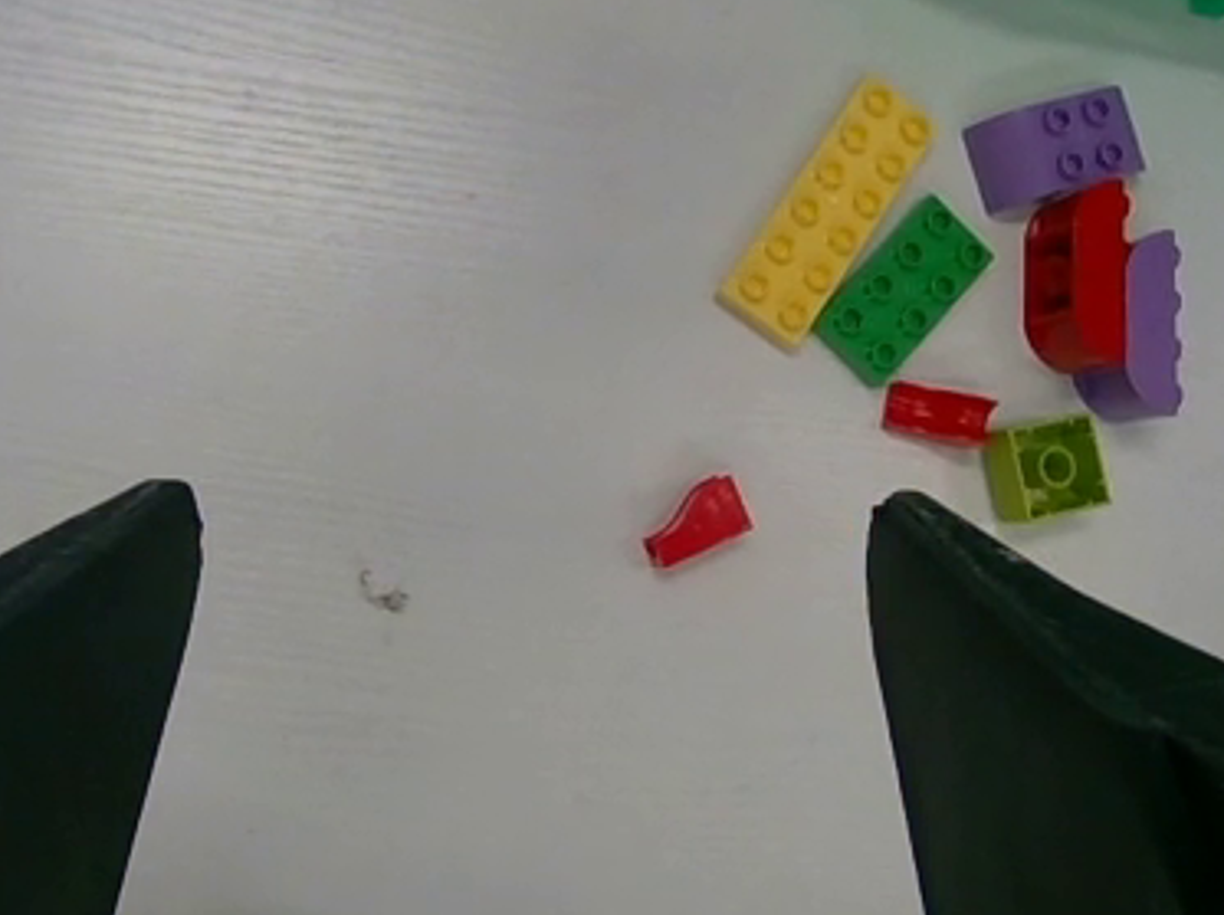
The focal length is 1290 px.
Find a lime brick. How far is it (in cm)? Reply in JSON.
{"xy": [1045, 467], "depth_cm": 43.2}
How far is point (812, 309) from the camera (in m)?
0.422
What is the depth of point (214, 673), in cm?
38.3
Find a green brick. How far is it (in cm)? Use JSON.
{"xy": [904, 290], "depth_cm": 43.0}
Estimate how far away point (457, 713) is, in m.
0.395
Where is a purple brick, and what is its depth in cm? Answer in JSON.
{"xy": [1055, 145], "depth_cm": 43.5}
